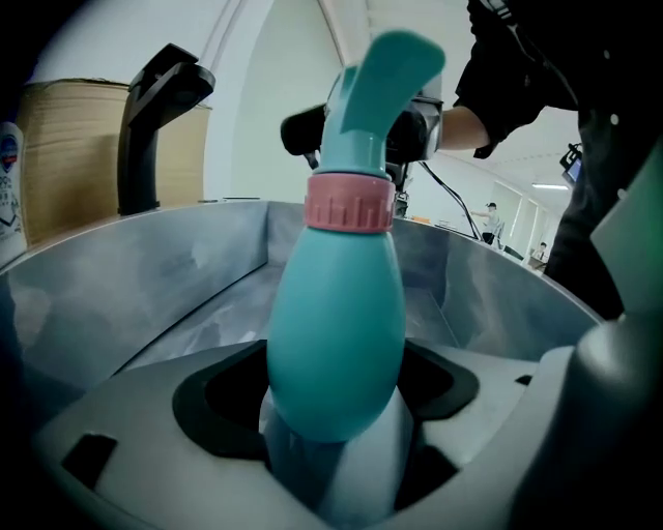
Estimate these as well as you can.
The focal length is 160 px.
object length the pink collar at (350,202)	42 millimetres
sensor-to-pink collar at (350,202) distance	65 millimetres
